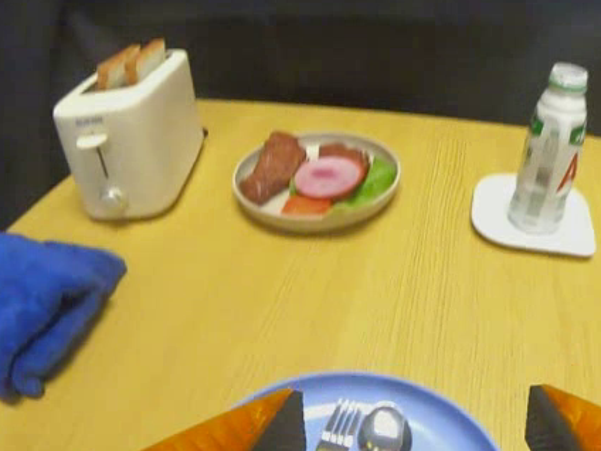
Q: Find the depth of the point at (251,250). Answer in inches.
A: 19.1 inches.
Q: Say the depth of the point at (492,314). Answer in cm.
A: 36.2 centimetres.
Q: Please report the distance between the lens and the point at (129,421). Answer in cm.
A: 31.6 centimetres.
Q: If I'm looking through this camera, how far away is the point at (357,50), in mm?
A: 690 millimetres.
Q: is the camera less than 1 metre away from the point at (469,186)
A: Yep.
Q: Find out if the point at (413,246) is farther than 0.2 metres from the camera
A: Yep.
